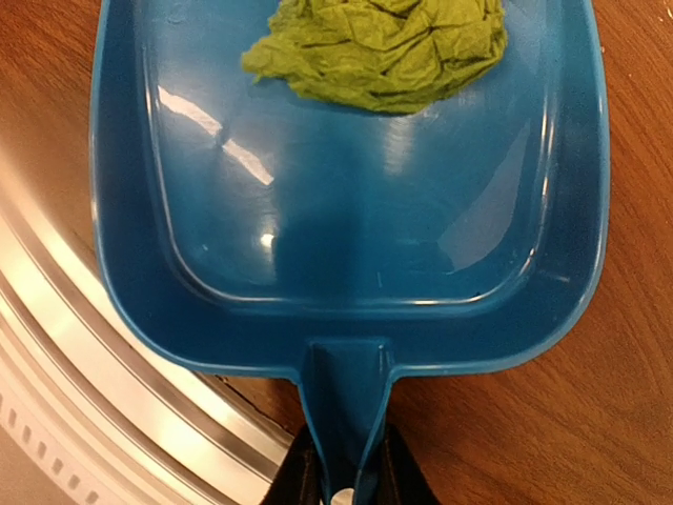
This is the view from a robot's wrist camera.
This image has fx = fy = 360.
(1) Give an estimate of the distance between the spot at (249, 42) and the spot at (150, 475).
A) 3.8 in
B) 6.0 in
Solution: B
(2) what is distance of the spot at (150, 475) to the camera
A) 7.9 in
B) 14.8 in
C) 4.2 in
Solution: C
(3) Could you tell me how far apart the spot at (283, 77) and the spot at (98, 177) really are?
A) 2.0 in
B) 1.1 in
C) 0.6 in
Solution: A
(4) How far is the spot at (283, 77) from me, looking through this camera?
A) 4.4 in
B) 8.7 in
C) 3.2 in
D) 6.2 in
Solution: C
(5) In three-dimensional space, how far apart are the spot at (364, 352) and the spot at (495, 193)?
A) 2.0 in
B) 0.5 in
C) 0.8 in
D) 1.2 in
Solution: A
